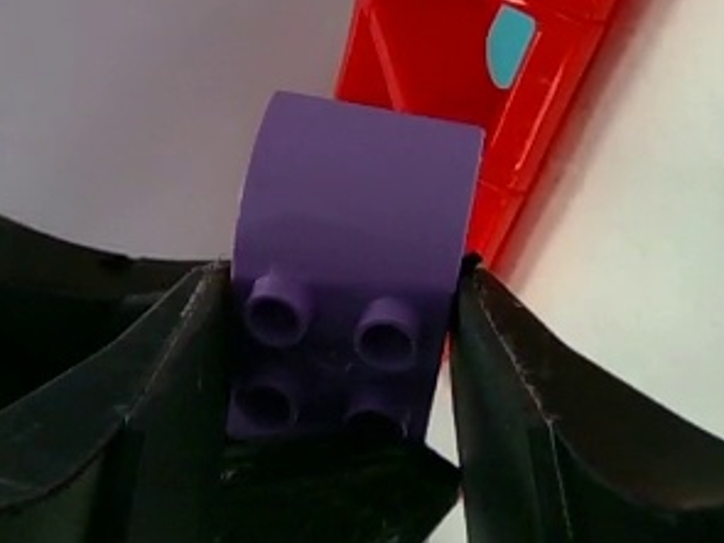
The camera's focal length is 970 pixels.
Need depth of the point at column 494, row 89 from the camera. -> Roughly 0.545 m
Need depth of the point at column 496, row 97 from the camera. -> Roughly 0.541 m
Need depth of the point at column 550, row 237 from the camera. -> Roughly 0.546 m
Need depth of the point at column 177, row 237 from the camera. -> Roughly 0.776 m
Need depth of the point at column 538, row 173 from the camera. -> Roughly 0.535 m
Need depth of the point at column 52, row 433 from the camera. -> Roughly 0.085 m
